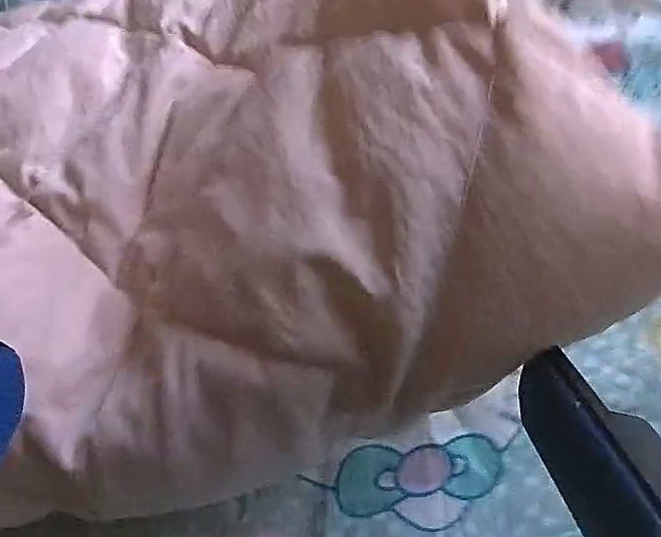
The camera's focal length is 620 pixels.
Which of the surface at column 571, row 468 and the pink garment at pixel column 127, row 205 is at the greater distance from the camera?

pink garment at pixel column 127, row 205

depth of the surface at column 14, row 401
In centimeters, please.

11.0

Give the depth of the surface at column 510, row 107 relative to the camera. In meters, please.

0.116

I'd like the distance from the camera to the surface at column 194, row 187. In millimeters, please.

153

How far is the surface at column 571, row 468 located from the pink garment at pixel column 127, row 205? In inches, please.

5.0

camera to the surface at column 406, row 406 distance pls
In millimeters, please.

127

